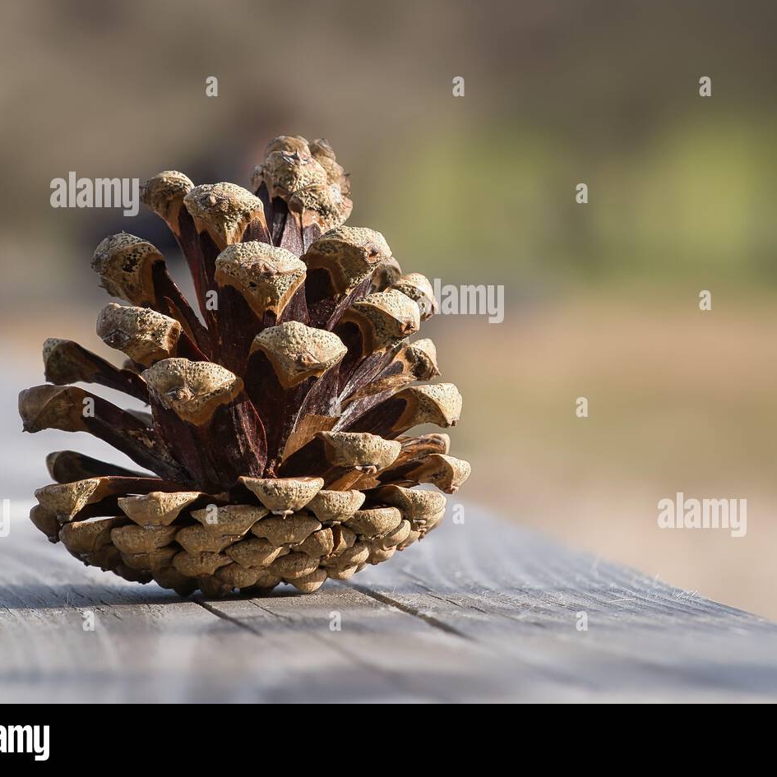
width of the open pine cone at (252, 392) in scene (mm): 56
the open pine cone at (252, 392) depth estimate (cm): 22
